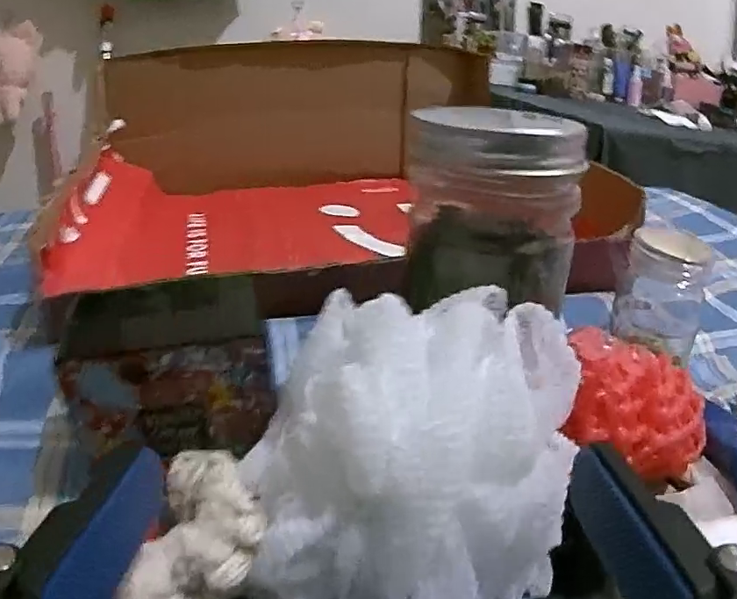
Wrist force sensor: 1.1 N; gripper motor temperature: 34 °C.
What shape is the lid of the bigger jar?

The lid is round.

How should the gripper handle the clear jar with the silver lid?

Grip it gently and keep it upright.

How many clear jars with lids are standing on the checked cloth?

There are two clear jars with lids.

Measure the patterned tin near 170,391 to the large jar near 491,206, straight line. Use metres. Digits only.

0.111

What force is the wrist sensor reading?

The wrist force sensor reads 1.1 N.

